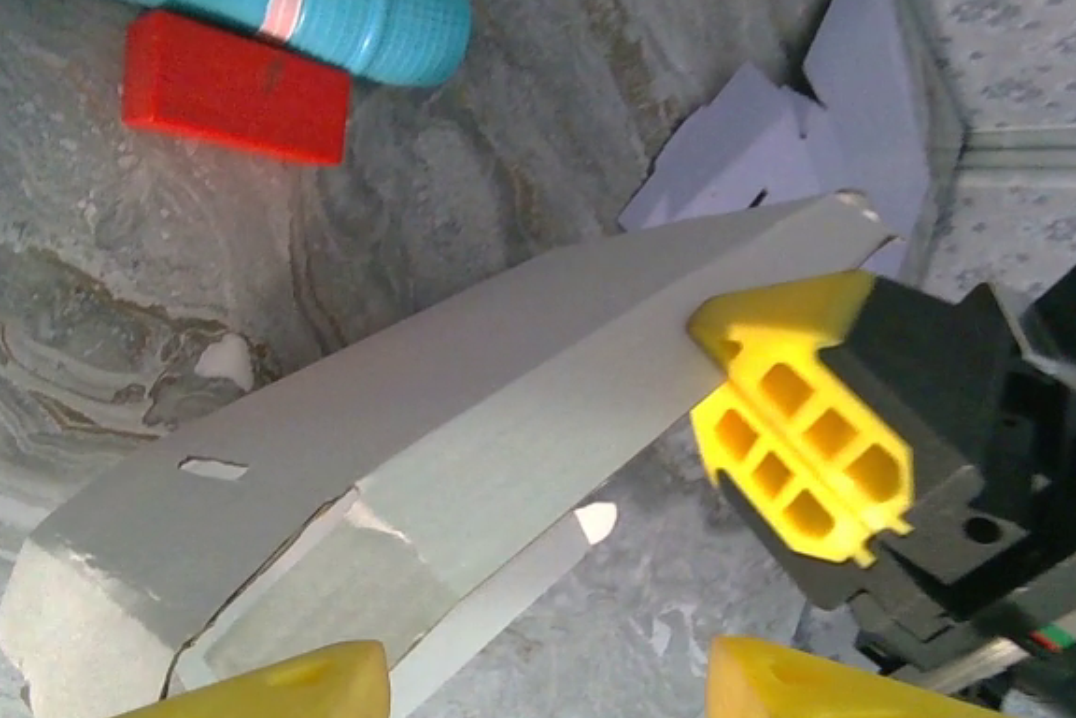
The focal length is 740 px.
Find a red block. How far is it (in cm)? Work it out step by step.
Location: (234, 88)
Edge pixels: (223, 149), (247, 37)
Span in pixels = sqrt((247 - 223)**2 + (149 - 37)**2) = 115 px
Actual span ~ 3.3 cm
Distance = focal length * actual span / span in pixels = 740 * 3.3 / 115 = 21.2 cm
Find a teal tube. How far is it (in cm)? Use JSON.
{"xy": [301, 0], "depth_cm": 21.3}
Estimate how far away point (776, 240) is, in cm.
20.4
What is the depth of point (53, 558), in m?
0.153
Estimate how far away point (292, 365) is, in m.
0.279
